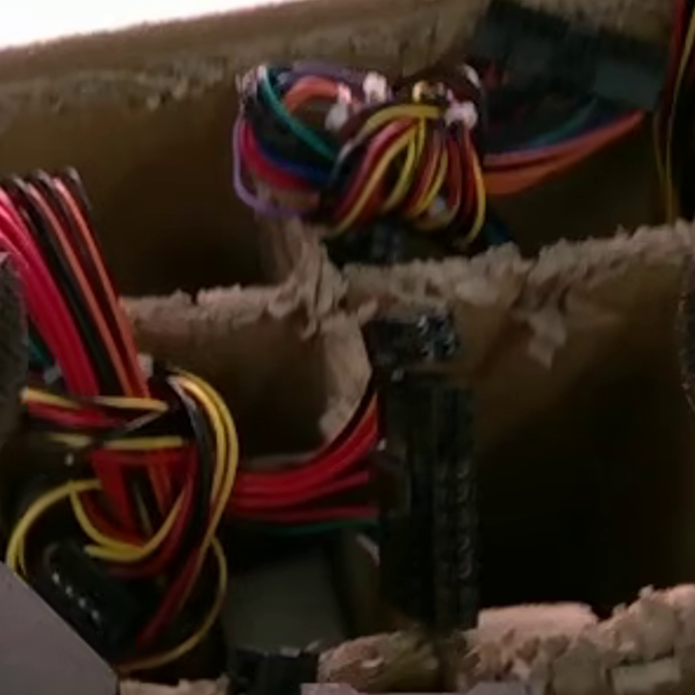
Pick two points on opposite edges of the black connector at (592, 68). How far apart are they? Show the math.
True size: about 4.9 cm
Edge pixels: (475, 31), (661, 90)
Apparent size = sqrt((661 - 475)^2 + (90 - 31)^2) = 195 px
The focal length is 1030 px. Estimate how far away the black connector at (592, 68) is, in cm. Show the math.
Distance from the camera = focal length * true size / apparent size = 1030 * 4.9 / 195 = 25.9 cm
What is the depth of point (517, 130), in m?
0.258
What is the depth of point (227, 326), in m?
0.231
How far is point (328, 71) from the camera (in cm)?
24.5
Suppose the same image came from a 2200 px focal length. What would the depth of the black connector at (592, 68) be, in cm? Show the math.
Distance from the camera = focal length * true size / apparent size = 2200 * 4.9 / 195 = 55.3 cm
